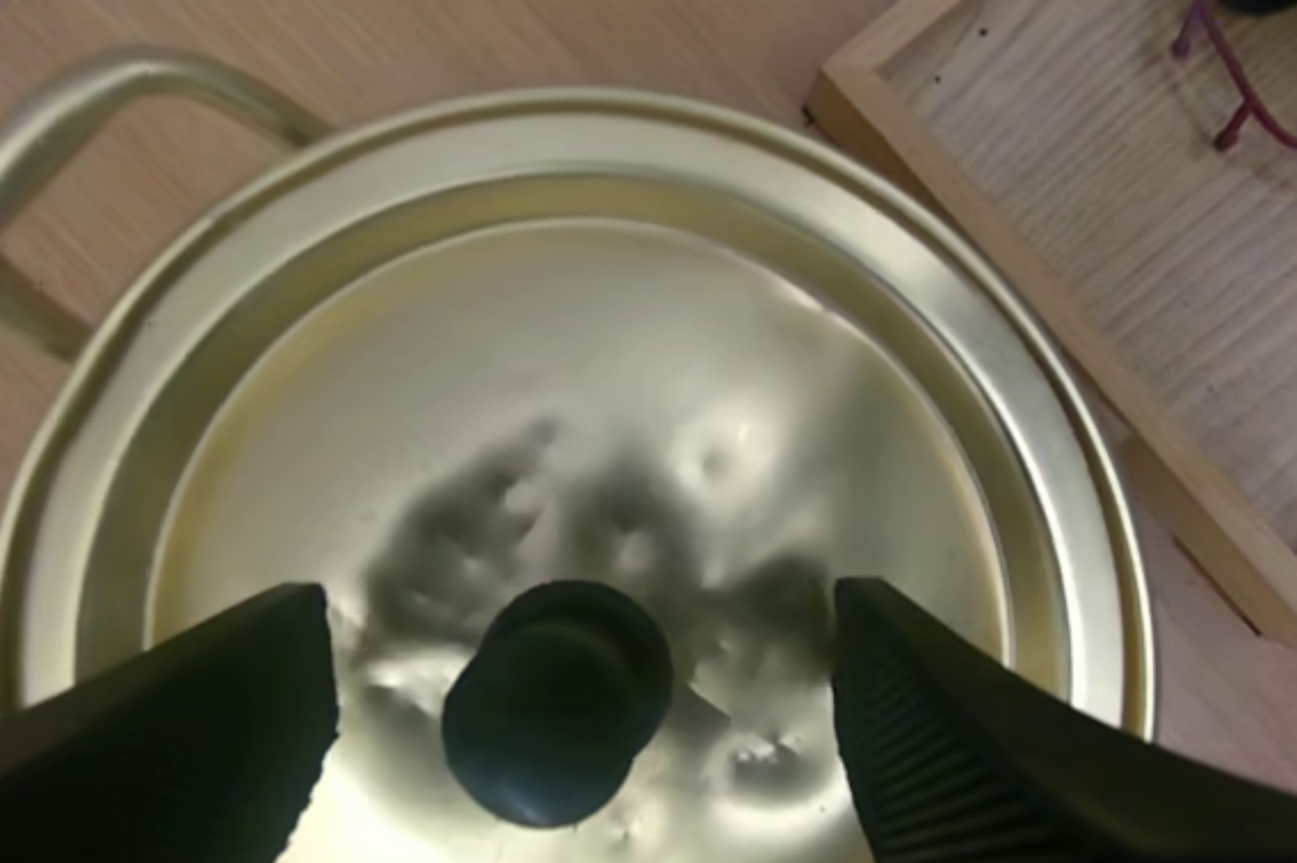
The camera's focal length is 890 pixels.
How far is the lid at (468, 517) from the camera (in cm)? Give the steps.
Real span ≈ 16.4 cm
Endpoints: (7, 517), (1126, 517)
Span in pixels = 1126 - 7 = 1119 px
Depth = focal length * real span / span in pixels = 890 * 16.4 / 1119 = 13.0 cm
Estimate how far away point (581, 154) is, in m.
0.131
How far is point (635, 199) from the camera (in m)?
0.134
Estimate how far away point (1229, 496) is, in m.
0.180
